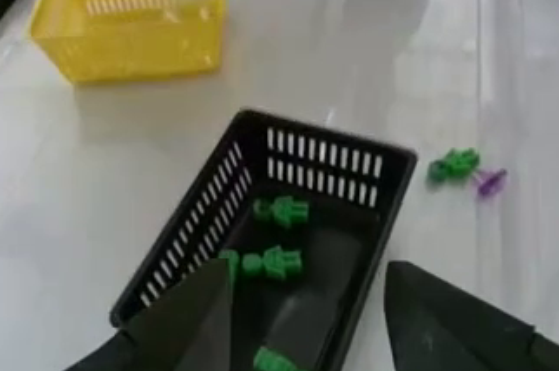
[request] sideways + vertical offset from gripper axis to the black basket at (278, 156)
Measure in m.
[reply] right 0.002 m and down 0.049 m
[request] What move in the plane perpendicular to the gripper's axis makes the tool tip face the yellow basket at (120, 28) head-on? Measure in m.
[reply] left 0.113 m and up 0.024 m
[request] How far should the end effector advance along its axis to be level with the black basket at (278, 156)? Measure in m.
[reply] 0.246 m
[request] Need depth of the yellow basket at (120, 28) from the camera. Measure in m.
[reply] 0.415 m
